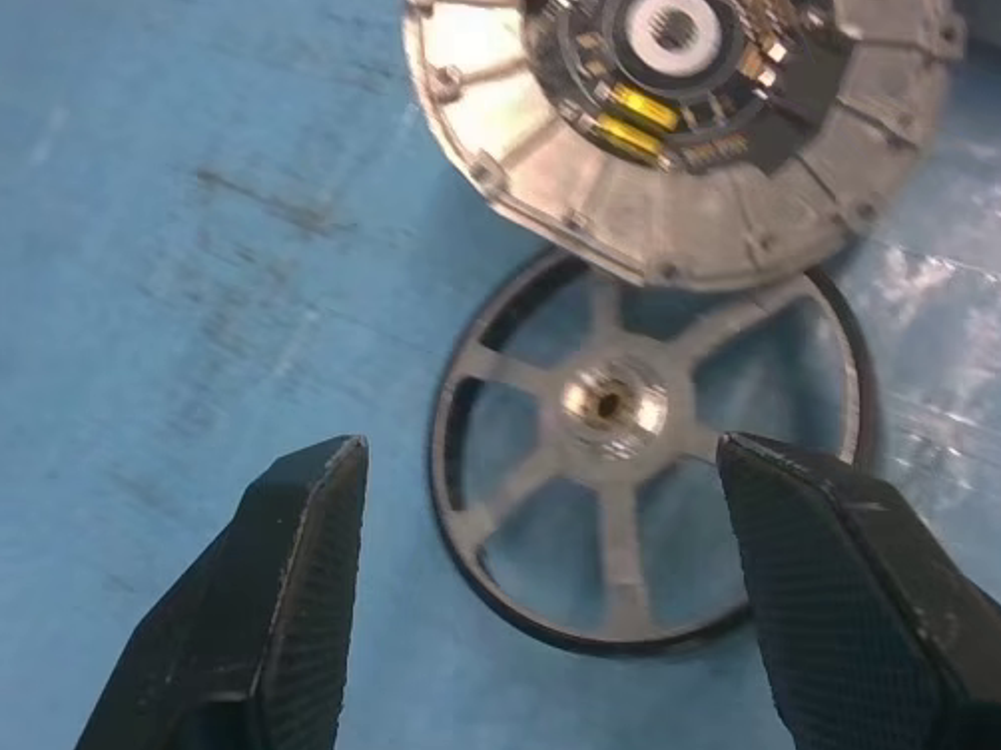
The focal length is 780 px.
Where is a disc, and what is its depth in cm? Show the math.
Position in the image: (676, 92)
Opposite edges: (417, 97), (944, 97)
Span in the image = 944 - 417 = 527 px
Actual span ≈ 8.8 cm
Depth = focal length · actual span / span in the image = 780 · 8.8 / 527 = 13.0 cm
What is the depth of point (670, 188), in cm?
13.0
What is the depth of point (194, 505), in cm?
20.7
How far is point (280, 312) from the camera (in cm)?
20.4
